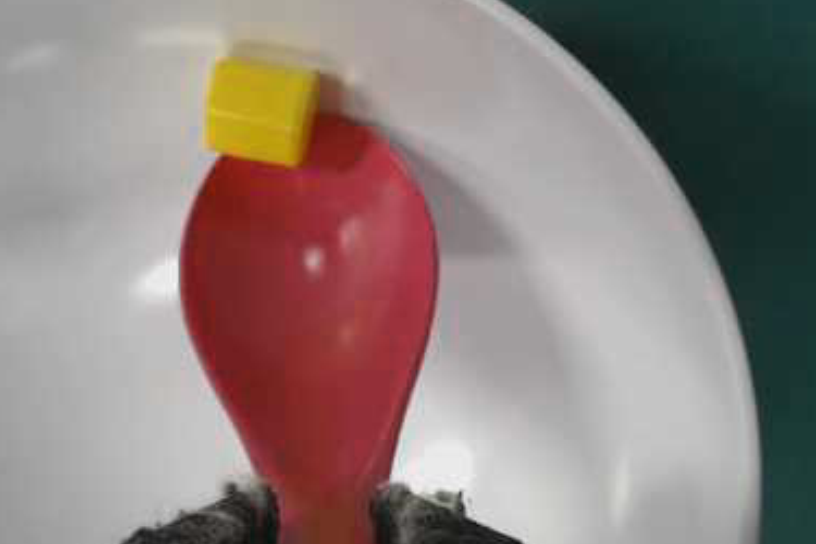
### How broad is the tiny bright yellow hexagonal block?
1.4 cm

